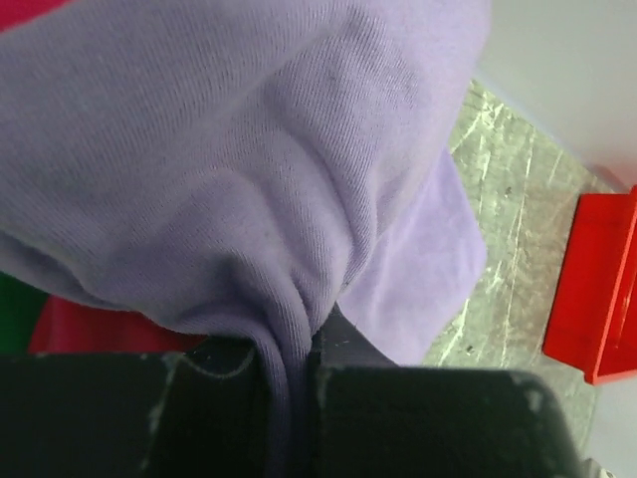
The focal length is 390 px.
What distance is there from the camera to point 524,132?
469 mm

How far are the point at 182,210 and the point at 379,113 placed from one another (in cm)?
5.3

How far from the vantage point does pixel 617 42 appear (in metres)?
0.29

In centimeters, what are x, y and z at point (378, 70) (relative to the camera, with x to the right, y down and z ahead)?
(1.5, -4.2, 9.5)

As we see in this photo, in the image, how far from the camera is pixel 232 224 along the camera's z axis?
89 mm

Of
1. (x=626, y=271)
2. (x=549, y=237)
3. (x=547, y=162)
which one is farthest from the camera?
(x=626, y=271)

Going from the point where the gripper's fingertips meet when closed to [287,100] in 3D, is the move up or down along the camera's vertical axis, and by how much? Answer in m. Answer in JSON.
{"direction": "up", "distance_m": 0.050}

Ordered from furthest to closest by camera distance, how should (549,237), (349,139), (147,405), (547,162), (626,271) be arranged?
(626,271)
(549,237)
(547,162)
(349,139)
(147,405)

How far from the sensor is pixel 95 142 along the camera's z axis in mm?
76

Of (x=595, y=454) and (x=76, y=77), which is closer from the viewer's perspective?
(x=76, y=77)

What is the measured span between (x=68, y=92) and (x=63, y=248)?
32 millimetres

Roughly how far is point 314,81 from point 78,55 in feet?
0.15

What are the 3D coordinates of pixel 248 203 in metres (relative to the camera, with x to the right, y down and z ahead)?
(-0.016, -0.009, 0.092)

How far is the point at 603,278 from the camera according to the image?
550 millimetres

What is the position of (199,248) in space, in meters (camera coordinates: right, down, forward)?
(-0.027, 0.002, 0.088)

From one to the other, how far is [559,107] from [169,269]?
1.569 feet

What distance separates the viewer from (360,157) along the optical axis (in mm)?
96

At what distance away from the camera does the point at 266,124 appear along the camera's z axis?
0.09 m

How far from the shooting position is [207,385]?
41 mm

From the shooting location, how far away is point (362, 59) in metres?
0.09

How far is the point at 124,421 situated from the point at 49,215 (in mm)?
65

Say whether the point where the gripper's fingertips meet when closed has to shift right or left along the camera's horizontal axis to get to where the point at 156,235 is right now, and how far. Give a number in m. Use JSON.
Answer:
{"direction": "left", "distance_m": 0.031}

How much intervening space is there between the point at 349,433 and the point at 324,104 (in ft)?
0.25

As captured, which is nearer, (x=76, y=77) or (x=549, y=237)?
(x=76, y=77)

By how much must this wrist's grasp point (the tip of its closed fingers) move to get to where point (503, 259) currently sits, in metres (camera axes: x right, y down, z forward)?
(0.239, 0.005, 0.337)

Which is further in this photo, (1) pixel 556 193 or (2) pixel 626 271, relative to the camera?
(2) pixel 626 271

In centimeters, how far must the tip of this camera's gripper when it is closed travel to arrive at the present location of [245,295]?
6.1
